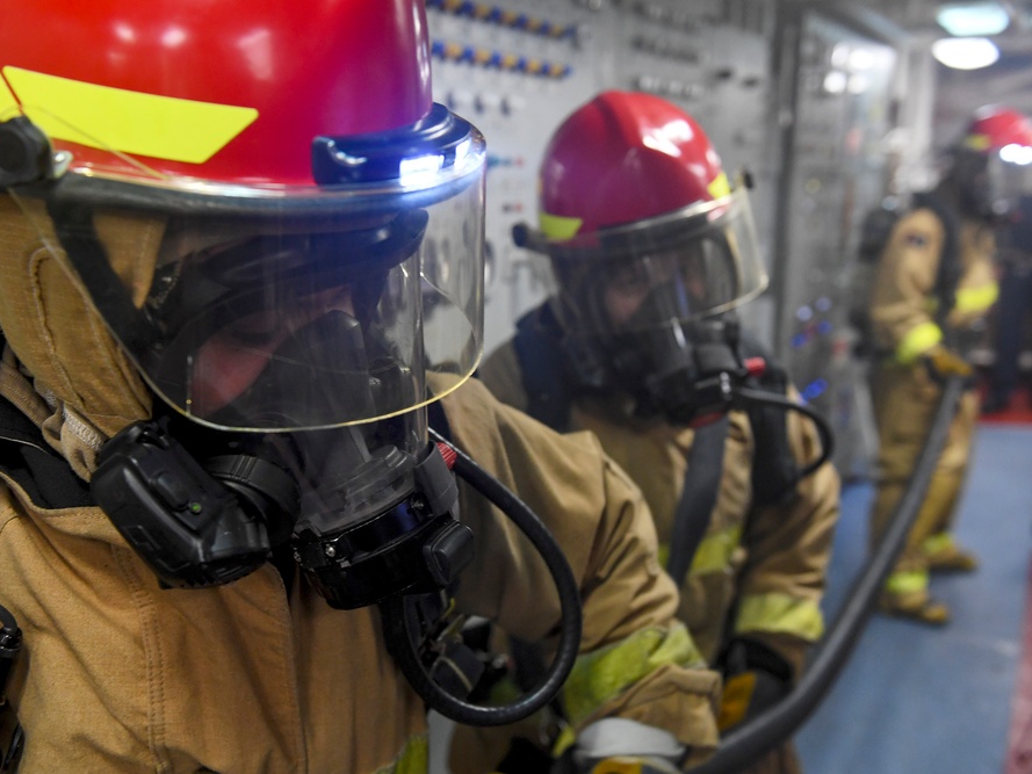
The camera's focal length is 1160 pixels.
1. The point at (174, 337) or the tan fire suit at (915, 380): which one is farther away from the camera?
the tan fire suit at (915, 380)
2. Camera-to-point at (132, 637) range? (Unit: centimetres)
115.0cm
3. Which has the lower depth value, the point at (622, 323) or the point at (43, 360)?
the point at (43, 360)
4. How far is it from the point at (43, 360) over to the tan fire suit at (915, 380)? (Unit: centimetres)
361.5cm
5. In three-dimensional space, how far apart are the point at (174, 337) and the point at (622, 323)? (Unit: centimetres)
95.6cm
